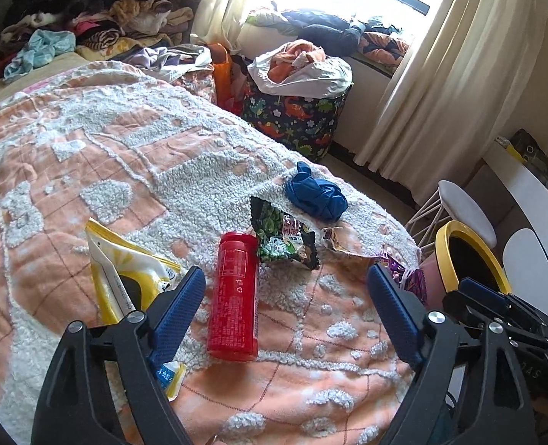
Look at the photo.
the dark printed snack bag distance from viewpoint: 0.19 m
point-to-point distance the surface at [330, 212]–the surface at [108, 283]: 0.22 m
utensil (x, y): not in this picture
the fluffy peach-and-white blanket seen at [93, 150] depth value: 0.20 m
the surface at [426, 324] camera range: 0.06 m
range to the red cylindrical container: 0.14 m
